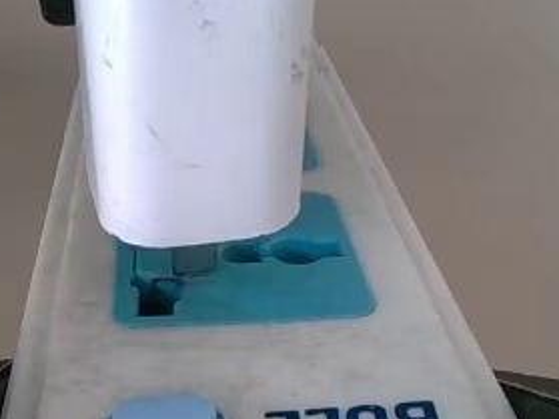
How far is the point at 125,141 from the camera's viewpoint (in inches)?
3.25

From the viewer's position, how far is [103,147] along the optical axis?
0.281 feet

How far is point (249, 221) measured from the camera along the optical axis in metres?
0.091

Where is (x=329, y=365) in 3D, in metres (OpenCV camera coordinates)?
(0.006, 0.018, 0.088)

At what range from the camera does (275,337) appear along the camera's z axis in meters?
0.092

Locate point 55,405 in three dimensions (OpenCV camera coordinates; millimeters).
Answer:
(-24, 21, 79)

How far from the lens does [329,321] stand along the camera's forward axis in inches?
3.73

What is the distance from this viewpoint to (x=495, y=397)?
0.084 meters

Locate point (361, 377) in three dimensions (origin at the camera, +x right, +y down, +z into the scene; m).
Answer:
(0.009, 0.019, 0.087)

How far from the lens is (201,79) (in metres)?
0.079

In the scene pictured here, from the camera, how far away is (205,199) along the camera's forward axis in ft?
0.286

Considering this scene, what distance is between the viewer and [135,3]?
0.075 m
